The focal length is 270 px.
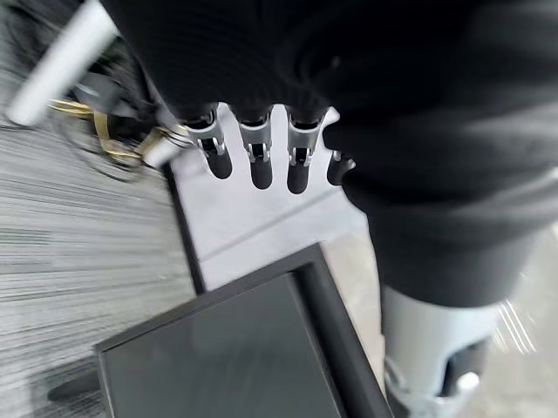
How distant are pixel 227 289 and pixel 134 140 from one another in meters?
0.806

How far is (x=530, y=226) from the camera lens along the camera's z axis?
60 mm

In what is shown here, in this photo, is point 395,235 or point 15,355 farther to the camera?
point 15,355

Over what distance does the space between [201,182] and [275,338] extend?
2.417 ft

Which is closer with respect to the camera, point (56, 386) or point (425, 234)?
point (425, 234)

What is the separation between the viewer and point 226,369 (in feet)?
0.972

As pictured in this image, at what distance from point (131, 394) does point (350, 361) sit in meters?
0.289

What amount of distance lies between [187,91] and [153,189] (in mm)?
939

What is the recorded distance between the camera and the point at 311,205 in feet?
2.491

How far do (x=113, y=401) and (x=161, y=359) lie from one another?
0.104 metres

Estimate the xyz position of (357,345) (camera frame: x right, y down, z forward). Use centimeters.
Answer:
(6.6, 10.7, 24.6)

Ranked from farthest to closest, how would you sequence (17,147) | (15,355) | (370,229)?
(17,147) > (15,355) > (370,229)

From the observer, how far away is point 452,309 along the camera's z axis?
7.7 cm

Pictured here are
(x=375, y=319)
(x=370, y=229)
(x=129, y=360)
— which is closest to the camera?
(x=370, y=229)

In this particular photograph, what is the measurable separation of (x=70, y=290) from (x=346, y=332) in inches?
24.16

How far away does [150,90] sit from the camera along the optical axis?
1.058 meters

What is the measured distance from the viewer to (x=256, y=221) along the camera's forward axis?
816 mm

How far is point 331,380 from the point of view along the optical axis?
0.824ft

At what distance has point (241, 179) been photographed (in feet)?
2.810

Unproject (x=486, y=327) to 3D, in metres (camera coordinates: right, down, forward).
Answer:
(0.060, 0.030, 0.081)

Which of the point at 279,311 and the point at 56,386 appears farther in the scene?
the point at 56,386

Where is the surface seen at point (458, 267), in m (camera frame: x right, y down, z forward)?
(0.044, 0.010, 0.069)

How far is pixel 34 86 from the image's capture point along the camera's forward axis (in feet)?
1.932
